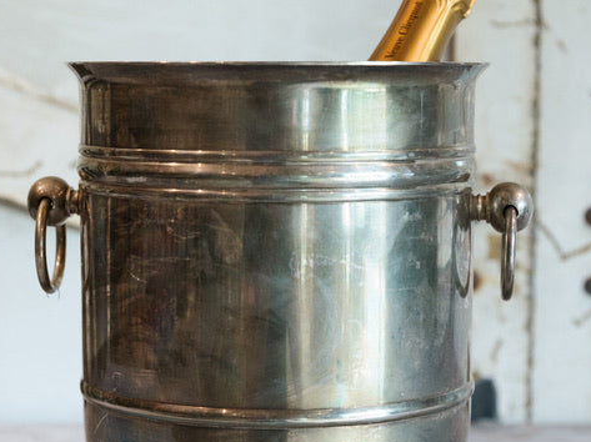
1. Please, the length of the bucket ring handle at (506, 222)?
Roughly 2.0 inches
